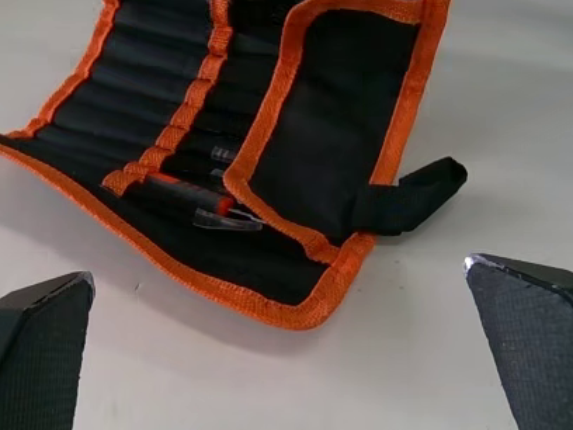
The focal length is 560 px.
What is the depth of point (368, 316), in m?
0.18
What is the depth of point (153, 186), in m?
0.21
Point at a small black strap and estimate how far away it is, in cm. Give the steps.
Position in the image: (413, 194)
Opposite edges: (401, 178), (419, 226)
Apparent span = √((419 - 401)² + (226 - 178)²) = 51 px
Actual span ≈ 2.0 cm
Depth = focal length · actual span / apparent span = 560 · 2.0 / 51 = 22.0 cm
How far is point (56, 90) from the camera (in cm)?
26.8
